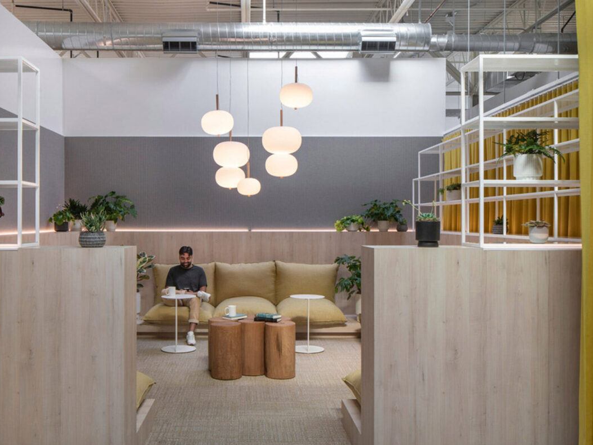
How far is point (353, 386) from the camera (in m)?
3.689
